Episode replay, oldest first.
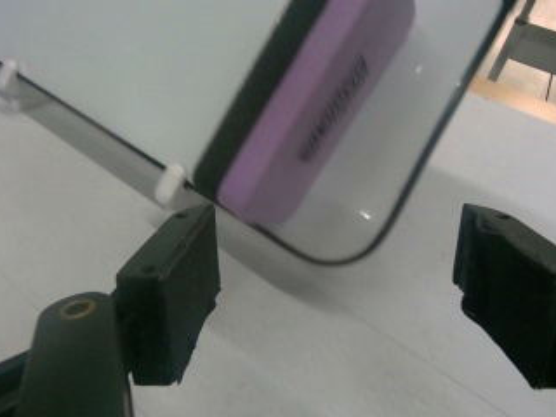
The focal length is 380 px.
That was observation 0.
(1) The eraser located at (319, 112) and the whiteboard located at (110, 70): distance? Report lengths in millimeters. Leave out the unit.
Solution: 160
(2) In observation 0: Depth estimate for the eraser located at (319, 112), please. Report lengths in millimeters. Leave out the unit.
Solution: 143
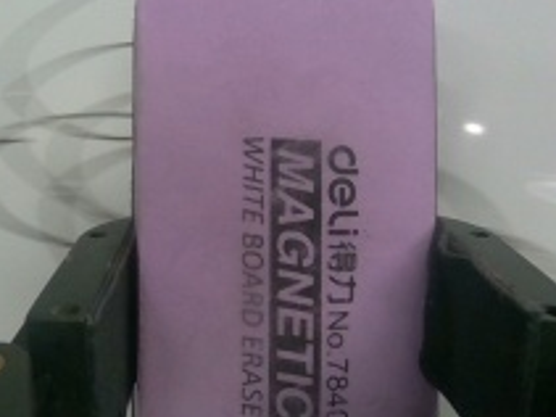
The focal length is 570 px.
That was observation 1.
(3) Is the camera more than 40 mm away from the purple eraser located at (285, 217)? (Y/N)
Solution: Y
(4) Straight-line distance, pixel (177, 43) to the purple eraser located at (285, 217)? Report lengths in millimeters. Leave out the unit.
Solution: 31
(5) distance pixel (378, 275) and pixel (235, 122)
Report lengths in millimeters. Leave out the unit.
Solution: 33
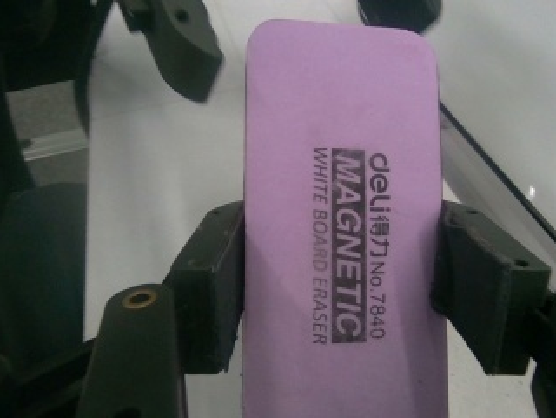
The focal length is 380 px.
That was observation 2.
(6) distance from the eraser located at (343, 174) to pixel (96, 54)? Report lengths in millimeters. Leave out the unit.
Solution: 288
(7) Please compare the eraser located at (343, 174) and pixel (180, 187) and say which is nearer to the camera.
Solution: eraser located at (343, 174)
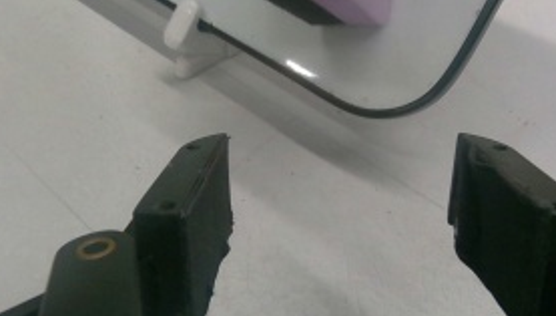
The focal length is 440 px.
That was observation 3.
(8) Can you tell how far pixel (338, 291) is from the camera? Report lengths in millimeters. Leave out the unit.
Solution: 143
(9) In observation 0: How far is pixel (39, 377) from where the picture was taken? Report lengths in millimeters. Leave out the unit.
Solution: 53
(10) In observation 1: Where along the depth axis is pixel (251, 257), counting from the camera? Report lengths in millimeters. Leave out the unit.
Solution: 88
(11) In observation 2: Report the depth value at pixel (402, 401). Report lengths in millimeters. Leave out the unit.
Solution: 83
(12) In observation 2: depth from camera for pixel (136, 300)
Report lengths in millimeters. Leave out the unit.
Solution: 69
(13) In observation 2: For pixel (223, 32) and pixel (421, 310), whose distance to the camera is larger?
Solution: pixel (223, 32)
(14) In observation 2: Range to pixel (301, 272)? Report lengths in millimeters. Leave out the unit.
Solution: 84
